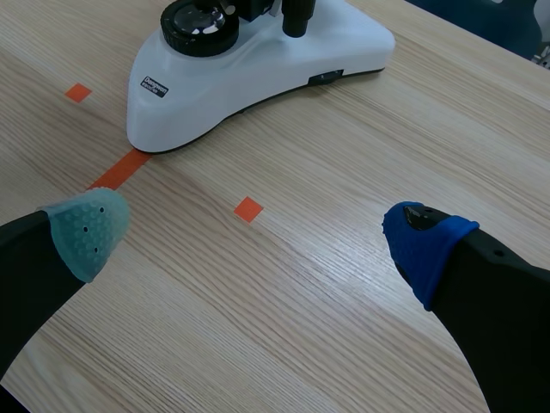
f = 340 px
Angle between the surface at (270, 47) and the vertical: 52°
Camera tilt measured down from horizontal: 64°
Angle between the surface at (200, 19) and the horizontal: 3°
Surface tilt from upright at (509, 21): 54°
